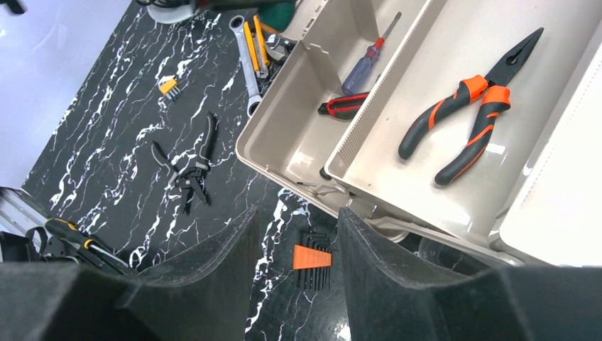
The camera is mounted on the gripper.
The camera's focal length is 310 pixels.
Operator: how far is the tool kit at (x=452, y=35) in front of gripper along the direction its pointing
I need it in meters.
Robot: 0.206 m.
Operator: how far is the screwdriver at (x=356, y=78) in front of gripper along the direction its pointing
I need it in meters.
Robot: 0.291 m.
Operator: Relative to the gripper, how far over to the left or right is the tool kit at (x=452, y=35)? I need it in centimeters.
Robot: Estimate: 15.6 cm to the right.
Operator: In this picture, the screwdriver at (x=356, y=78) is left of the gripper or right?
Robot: Going by the photo, right.
